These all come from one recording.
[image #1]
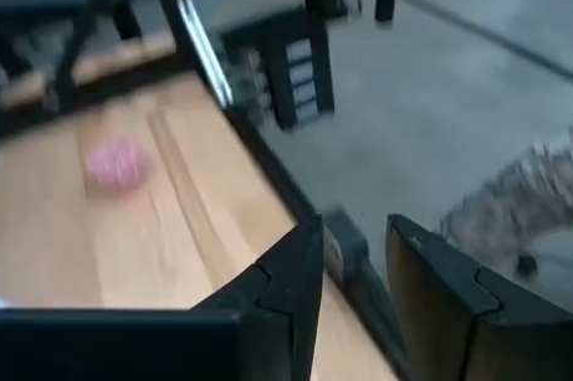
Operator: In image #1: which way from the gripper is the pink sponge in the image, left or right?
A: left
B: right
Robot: A: left
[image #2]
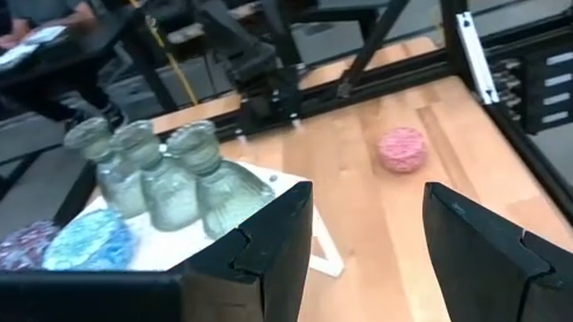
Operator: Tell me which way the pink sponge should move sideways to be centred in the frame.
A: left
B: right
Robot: A: left
